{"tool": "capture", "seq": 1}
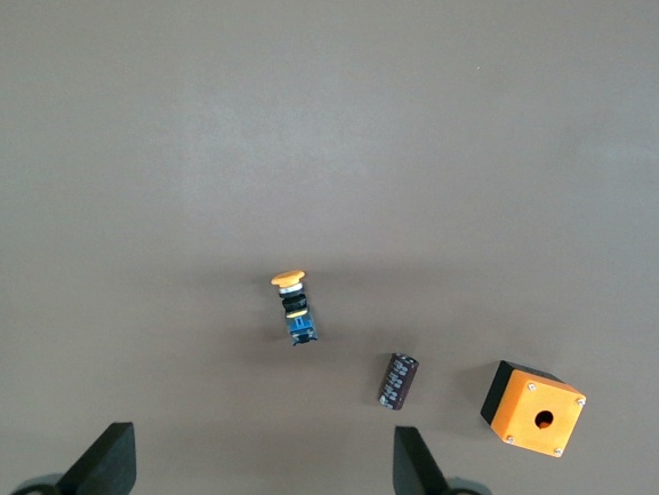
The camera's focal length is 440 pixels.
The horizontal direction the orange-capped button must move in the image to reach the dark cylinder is right.
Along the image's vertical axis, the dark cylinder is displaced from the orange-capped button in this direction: down.
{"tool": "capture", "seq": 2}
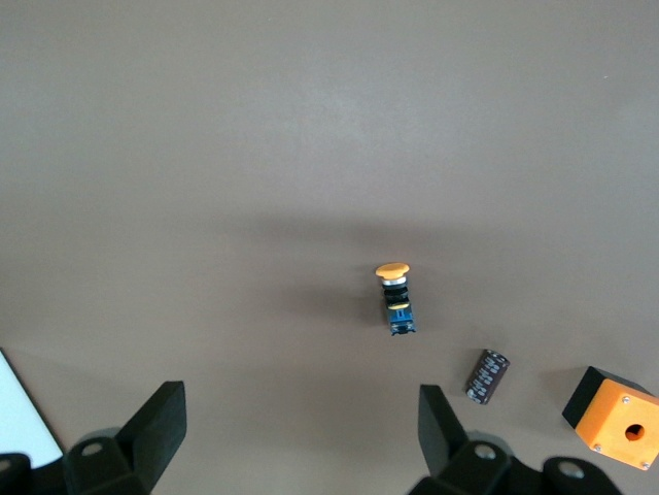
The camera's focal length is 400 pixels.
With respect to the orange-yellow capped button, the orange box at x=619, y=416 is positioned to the right in the frame.
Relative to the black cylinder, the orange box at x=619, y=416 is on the right in the image.
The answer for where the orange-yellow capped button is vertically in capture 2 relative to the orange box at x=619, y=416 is up.
